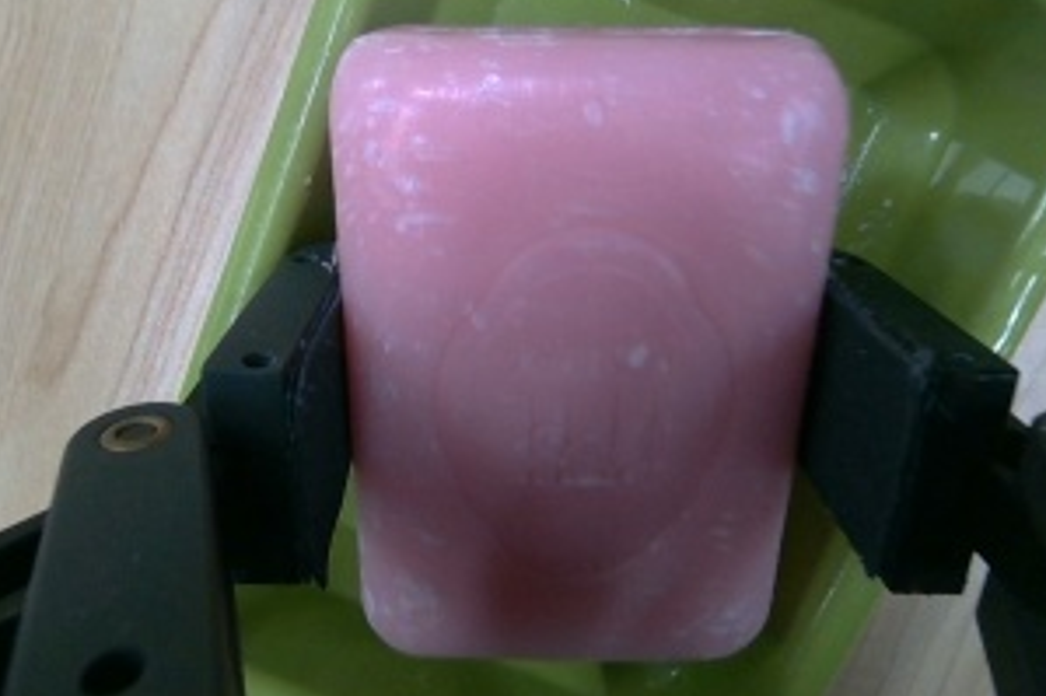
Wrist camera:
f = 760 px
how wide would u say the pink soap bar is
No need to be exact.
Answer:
47 millimetres
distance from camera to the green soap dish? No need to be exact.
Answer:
Somewhere near 91 millimetres.
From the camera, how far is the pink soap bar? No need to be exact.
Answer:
The camera is 69 millimetres from the pink soap bar.
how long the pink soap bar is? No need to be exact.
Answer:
Roughly 67 millimetres.
